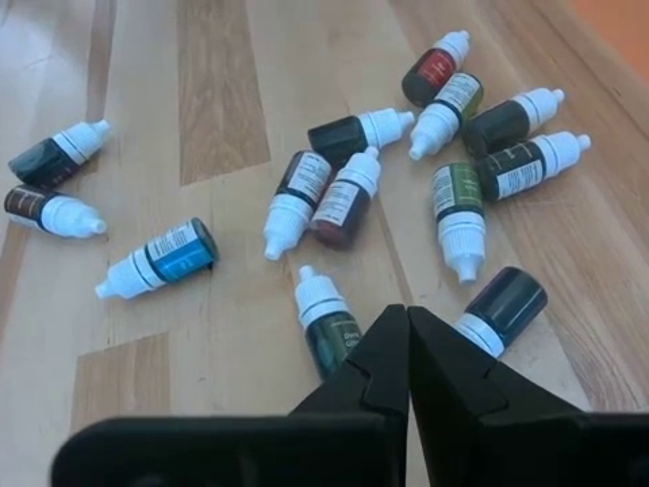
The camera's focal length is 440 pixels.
Tell me the distance between the camera and point [60, 176]. Reply in plain English.
Answer:
The camera is 0.231 m from point [60, 176].
From point [358, 85], how far is point [222, 387]? Reply in plain English.
Answer:
I'd say 0.163 m.
Depth to point [8, 130], please. Reply in plain English.
Answer:
Looks like 0.270 m.
Report the depth value at point [291, 65]. Reply in plain English.
Answer:
Estimated at 0.252 m.
am i right that point [444, 295] is further from camera than point [358, 85]
Answer yes or no.
Answer:
no
